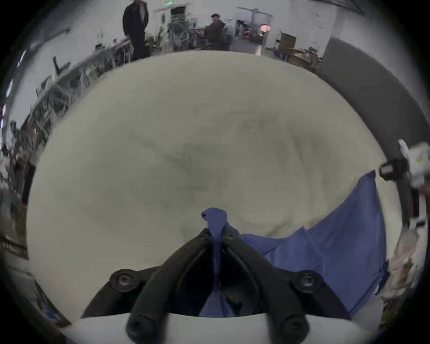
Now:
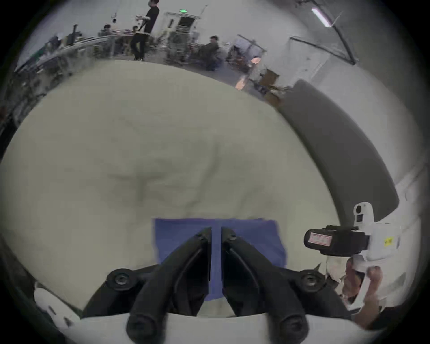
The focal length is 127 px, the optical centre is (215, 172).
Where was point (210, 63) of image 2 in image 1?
[222, 42]
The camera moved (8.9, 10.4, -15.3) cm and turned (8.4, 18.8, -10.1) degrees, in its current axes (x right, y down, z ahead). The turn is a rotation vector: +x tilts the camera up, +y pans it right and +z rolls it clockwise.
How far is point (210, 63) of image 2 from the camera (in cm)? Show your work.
In image 1: (222, 42)
Lens distortion: too large to triangulate
Depth by eye ≈ 323.3 cm
